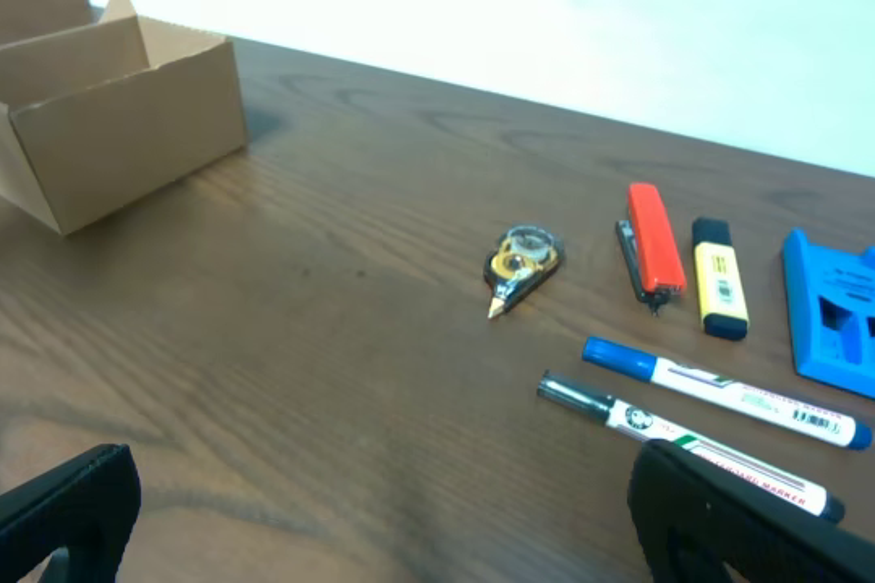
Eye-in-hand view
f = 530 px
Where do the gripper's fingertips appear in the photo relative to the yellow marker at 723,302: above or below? below
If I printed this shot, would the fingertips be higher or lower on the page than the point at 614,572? higher
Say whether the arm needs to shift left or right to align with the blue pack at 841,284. right
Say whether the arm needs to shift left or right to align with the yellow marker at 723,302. right
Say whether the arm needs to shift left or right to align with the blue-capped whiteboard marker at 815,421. right
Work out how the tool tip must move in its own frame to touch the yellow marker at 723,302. right: 21.6 cm, down: 7.3 cm and forward: 22.6 cm
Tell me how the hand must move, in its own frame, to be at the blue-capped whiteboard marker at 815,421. right: 22.2 cm, down: 10.0 cm and forward: 14.3 cm
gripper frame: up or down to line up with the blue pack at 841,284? down
